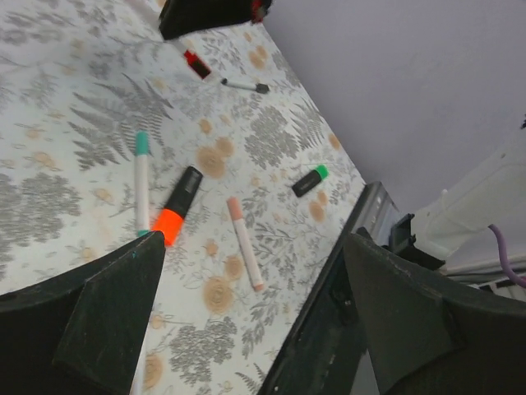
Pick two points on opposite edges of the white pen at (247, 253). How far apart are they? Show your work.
Real size: about 12.2 cm
Edge pixels: (231, 198), (259, 290)
Apparent size = sqrt((259 - 231)^2 + (290 - 198)^2) = 96 px
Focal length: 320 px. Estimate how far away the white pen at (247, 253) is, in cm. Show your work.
Distance from the camera = focal length * real size / apparent size = 320 * 12.2 / 96 = 40.7 cm
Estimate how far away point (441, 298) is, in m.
0.074
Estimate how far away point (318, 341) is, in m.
0.446
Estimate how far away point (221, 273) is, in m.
0.377
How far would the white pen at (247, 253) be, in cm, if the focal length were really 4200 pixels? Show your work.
Distance from the camera = focal length * real size / apparent size = 4200 * 12.2 / 96 = 533.8 cm
